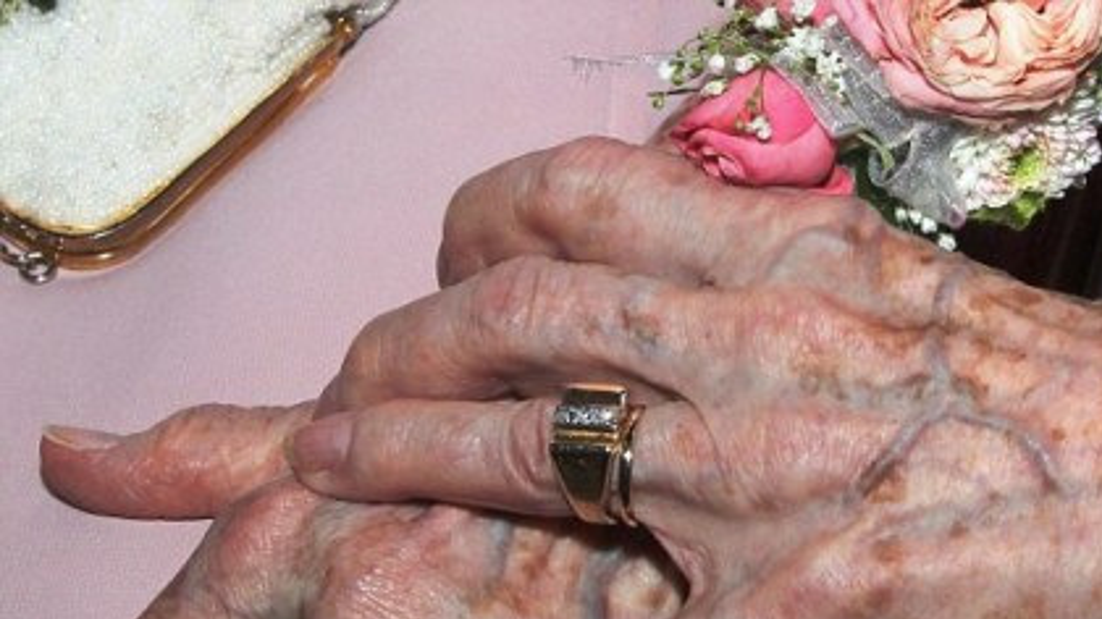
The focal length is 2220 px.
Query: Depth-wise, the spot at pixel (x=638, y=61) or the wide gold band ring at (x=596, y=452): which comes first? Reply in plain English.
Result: Comparing the spot at pixel (x=638, y=61) and the wide gold band ring at (x=596, y=452), the smaller distance from the camera belongs to the wide gold band ring at (x=596, y=452).
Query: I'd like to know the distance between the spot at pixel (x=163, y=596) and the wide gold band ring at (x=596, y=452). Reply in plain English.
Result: Straight-line distance, the spot at pixel (x=163, y=596) to the wide gold band ring at (x=596, y=452): 78 mm.
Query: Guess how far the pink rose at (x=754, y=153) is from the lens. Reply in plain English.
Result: The z-distance from the camera to the pink rose at (x=754, y=153) is 358 mm.
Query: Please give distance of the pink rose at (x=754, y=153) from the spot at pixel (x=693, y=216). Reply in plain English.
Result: The 3D distance between the pink rose at (x=754, y=153) and the spot at pixel (x=693, y=216) comes to 17 mm.
